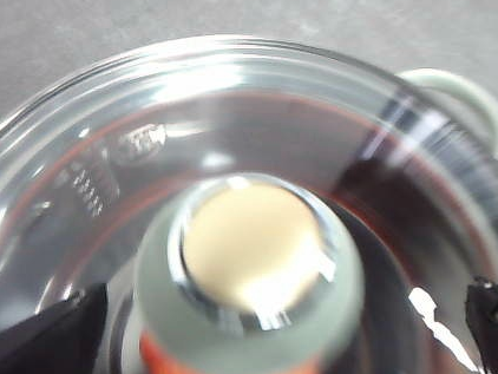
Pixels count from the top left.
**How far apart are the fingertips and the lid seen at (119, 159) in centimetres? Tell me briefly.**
Looks like 15.0 centimeters.

